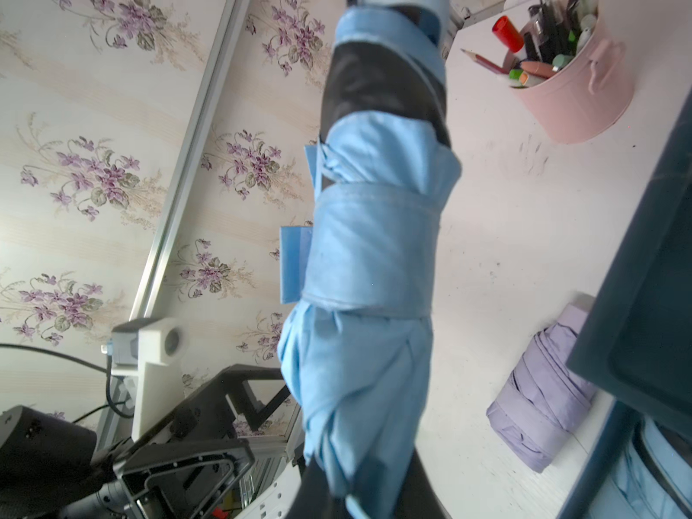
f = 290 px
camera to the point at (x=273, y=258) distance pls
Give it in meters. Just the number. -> 0.627
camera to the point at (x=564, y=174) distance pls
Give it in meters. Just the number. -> 0.352
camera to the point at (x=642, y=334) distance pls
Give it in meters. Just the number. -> 0.105
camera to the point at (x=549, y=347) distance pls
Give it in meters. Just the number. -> 0.291
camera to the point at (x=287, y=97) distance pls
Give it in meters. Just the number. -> 0.549
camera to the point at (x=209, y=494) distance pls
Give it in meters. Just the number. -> 0.202
